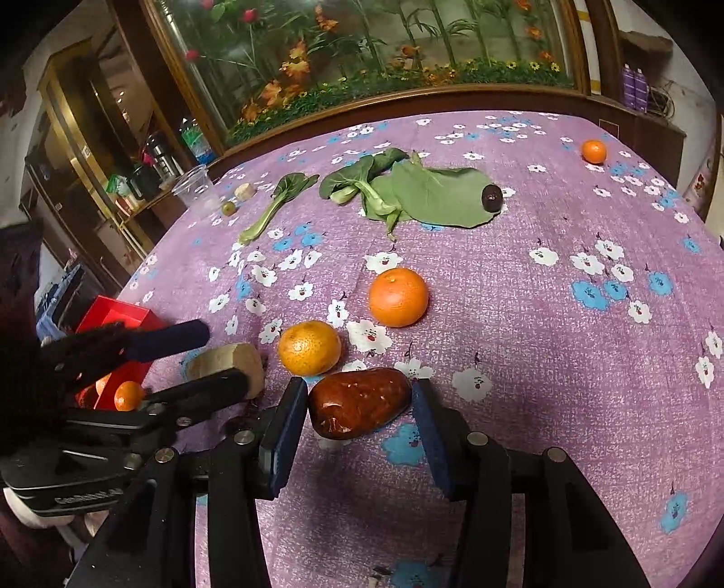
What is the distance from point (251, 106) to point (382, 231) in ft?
4.41

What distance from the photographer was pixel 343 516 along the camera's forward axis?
0.10 meters

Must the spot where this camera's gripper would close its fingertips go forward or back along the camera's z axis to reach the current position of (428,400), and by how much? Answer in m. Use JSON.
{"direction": "back", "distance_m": 0.031}

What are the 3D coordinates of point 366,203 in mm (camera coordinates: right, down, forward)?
(9, -105, 254)

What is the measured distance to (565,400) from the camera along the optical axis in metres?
0.10

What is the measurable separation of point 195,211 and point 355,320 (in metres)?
0.43

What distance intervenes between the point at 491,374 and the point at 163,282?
1.314ft

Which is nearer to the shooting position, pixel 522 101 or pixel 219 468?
pixel 219 468

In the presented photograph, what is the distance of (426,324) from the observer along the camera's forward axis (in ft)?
0.51

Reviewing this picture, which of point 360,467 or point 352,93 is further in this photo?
point 352,93

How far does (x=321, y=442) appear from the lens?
0.13 meters

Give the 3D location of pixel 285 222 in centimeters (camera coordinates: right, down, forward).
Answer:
(-8.0, -10.0, 29.1)

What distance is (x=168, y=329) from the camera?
0.460ft

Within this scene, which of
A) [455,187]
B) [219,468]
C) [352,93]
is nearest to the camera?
[219,468]

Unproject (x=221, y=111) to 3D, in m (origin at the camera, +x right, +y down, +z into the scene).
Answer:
(-0.709, -1.050, 1.042)

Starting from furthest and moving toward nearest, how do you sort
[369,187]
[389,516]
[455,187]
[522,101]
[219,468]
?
[522,101] → [369,187] → [455,187] → [389,516] → [219,468]

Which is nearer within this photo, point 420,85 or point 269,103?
point 420,85

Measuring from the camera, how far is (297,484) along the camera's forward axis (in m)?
0.12

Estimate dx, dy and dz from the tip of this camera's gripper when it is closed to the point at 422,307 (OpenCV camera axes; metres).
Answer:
(0.034, -0.039, 0.017)

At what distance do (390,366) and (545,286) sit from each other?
108 millimetres

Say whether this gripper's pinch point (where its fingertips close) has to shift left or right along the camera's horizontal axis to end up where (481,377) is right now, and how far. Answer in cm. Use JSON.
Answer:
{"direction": "right", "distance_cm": 6.0}

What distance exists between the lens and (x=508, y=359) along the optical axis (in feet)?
0.41

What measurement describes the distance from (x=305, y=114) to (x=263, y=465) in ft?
4.43

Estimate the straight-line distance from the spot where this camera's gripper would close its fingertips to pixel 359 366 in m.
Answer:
0.02

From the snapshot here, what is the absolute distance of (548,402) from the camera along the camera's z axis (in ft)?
0.34

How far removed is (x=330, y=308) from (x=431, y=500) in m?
0.13

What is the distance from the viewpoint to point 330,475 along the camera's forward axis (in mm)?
115
